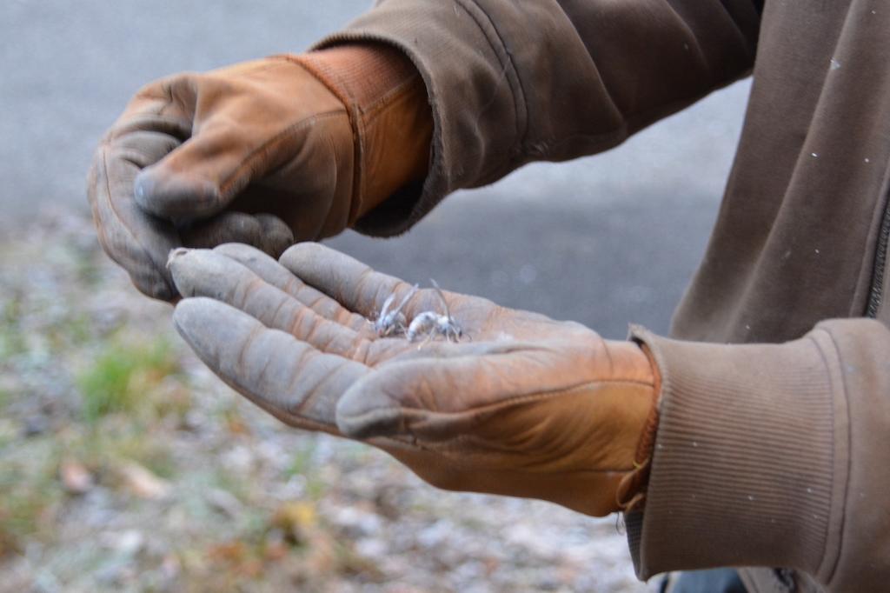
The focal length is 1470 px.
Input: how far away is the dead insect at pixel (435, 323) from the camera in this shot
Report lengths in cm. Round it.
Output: 64 cm or so.
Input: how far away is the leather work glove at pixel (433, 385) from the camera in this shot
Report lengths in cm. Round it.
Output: 55 cm or so.
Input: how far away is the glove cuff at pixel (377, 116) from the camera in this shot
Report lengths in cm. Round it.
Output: 73 cm or so.
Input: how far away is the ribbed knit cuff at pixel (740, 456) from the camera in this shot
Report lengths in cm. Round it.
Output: 58 cm or so.
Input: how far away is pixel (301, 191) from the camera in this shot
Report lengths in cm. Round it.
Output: 72 cm or so.
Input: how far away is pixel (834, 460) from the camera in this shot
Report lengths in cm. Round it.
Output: 57 cm or so.
